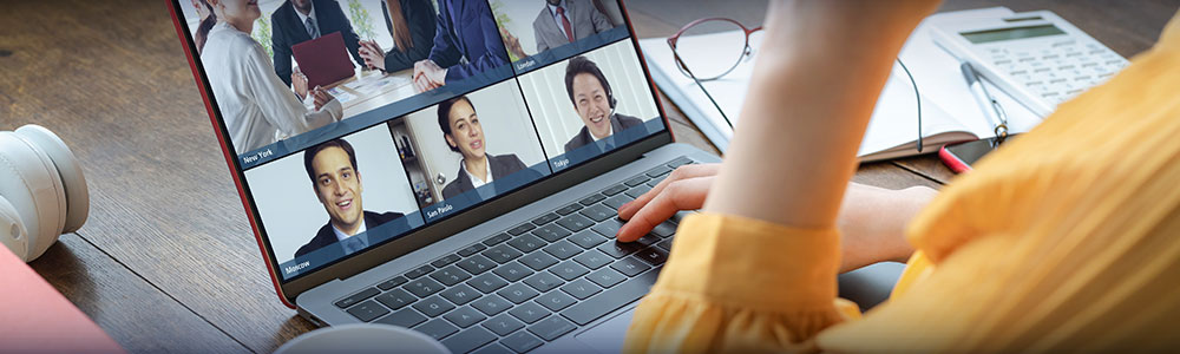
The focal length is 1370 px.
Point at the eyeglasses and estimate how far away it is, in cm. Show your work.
Position in the image: (727, 53)
Edge pixels: (668, 39), (920, 105)
Size in pixels = sqrt((920 - 668)^2 + (105 - 39)^2) = 260 px
Actual size: about 21.6 cm
Depth = focal length * actual size / size in pixels = 1370 * 21.6 / 260 = 113.8 cm
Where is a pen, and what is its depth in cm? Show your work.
Position in the image: (985, 102)
Edge pixels: (963, 61), (1007, 137)
Size in pixels = sqrt((1007 - 963)^2 + (137 - 61)^2) = 88 px
Actual size: about 6.6 cm
Depth = focal length * actual size / size in pixels = 1370 * 6.6 / 88 = 102.8 cm
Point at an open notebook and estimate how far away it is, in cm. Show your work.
Position in the image: (891, 103)
Edge pixels: (654, 78), (1040, 117)
Size in pixels = sqrt((1040 - 654)^2 + (117 - 78)^2) = 388 px
Actual size: about 29.4 cm
Depth = focal length * actual size / size in pixels = 1370 * 29.4 / 388 = 103.8 cm
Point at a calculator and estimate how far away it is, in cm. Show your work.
Position in the image: (1030, 56)
Edge pixels: (933, 34), (1113, 74)
Size in pixels = sqrt((1113 - 933)^2 + (74 - 34)^2) = 184 px
Actual size: about 15.0 cm
Depth = focal length * actual size / size in pixels = 1370 * 15.0 / 184 = 111.7 cm
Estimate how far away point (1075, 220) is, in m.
0.59
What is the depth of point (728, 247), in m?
0.60
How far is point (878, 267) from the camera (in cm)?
80.4
